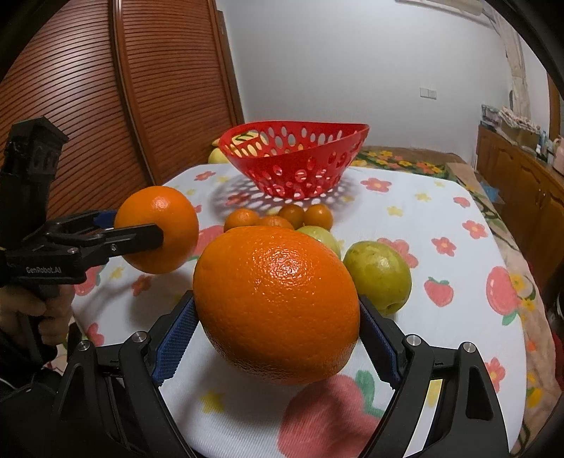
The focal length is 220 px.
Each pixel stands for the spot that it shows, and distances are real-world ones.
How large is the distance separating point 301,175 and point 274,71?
2142 millimetres

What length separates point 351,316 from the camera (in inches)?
3.27

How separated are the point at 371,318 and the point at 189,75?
4.108 ft

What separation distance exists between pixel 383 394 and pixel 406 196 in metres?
0.29

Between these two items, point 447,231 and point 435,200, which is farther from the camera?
point 435,200

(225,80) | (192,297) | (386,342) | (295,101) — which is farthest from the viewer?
(295,101)

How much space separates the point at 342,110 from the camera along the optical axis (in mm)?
1788

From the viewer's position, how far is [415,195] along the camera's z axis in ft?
0.97

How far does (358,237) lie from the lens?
0.799ft

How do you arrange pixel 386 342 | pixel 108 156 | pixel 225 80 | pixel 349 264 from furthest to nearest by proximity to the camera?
1. pixel 225 80
2. pixel 108 156
3. pixel 349 264
4. pixel 386 342

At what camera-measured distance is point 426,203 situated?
0.28 m

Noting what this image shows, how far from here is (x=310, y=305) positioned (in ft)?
0.25

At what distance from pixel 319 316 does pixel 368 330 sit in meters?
0.03

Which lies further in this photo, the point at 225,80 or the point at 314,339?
the point at 225,80

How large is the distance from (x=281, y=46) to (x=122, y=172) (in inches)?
74.82

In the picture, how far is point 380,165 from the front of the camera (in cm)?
107.5

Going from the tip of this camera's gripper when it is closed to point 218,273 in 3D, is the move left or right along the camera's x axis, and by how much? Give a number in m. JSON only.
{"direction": "left", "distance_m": 0.024}

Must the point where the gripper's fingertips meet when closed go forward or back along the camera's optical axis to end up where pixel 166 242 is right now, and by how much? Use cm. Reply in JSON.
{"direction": "forward", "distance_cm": 2.1}

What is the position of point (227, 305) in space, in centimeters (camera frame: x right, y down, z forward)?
(-1.8, 2.7, 7.7)

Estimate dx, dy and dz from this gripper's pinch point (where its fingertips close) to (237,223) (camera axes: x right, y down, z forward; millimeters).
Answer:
(-44, -46, 106)

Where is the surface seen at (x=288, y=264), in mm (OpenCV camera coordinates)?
(5, 12, 81)

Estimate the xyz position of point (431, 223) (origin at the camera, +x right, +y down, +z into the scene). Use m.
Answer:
(0.210, -0.013, 0.238)

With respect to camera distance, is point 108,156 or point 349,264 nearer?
point 349,264

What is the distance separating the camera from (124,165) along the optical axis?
2.346ft

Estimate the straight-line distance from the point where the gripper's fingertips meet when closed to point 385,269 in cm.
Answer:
7.4

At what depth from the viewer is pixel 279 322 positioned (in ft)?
0.24

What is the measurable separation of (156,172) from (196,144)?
11.88 inches
